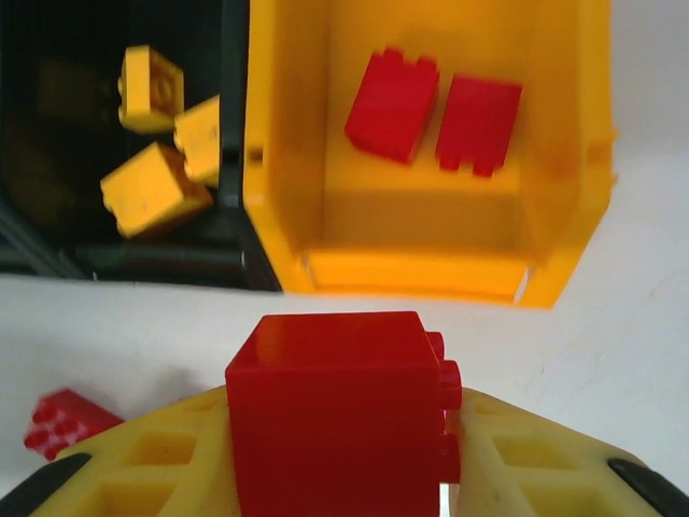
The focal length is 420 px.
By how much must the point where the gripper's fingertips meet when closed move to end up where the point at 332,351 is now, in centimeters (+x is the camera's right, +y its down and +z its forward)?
(-0.3, -1.6, -1.3)

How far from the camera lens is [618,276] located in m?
0.201

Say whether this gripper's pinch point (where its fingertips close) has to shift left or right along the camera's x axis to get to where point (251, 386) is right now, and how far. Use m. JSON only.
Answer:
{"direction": "left", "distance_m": 0.018}

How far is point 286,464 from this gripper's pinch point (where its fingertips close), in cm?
2.0

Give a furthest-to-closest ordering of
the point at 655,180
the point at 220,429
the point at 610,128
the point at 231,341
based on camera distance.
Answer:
1. the point at 231,341
2. the point at 655,180
3. the point at 610,128
4. the point at 220,429

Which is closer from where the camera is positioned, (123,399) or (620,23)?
(620,23)

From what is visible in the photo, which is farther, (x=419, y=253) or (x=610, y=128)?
(x=419, y=253)

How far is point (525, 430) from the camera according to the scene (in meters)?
0.072

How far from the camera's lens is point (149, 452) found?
0.215ft

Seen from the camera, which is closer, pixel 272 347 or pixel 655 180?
pixel 272 347

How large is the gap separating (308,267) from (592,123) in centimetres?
11.7

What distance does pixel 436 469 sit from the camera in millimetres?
65

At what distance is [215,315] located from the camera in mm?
245

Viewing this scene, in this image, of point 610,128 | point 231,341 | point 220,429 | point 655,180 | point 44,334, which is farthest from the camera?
point 44,334

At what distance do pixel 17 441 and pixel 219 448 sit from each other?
0.299m

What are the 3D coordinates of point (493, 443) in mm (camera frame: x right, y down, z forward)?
(25, 31, 69)

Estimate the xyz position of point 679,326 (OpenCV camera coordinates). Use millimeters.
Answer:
(158, 32, 196)

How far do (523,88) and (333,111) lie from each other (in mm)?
94

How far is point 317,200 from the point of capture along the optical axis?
211 millimetres

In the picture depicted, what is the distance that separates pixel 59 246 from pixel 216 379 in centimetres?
10.9

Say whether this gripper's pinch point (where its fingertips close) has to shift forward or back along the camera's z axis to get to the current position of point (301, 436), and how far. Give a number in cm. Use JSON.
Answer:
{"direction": "back", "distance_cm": 1.7}

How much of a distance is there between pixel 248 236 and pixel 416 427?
4.51 inches

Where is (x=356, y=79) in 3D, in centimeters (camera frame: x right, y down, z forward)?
(0.8, -9.3, 21.9)

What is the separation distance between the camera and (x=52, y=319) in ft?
0.882

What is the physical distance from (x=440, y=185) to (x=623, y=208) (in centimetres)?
8.7

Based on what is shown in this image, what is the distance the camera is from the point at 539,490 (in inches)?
2.27

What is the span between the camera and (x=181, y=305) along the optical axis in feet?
0.819
